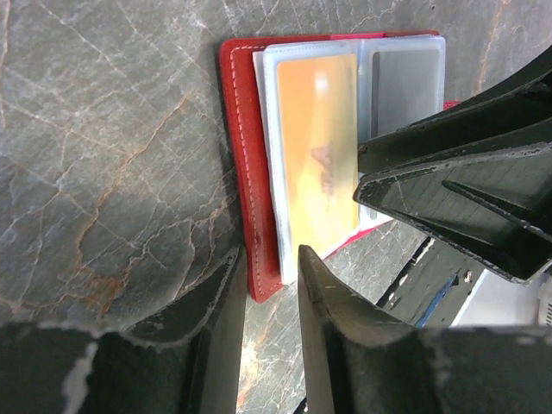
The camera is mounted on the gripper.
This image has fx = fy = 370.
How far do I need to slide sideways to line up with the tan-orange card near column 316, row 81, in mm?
19 millimetres right
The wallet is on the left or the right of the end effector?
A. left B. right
A
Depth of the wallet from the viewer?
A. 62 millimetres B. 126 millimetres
B
